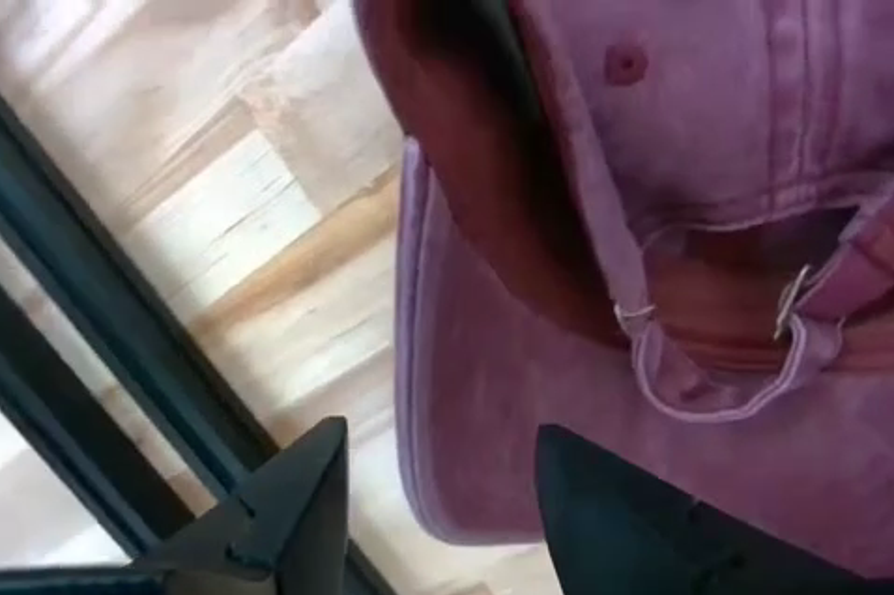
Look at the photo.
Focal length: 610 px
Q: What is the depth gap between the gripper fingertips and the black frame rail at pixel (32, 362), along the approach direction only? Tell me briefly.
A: 11 centimetres from the fingertips.
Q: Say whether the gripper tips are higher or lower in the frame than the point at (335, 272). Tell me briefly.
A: In the frame, the gripper tips appear lower than the point at (335, 272).
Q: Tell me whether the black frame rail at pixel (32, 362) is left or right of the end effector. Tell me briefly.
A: Easy: left.
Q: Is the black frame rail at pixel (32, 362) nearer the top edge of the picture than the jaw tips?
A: Yes.
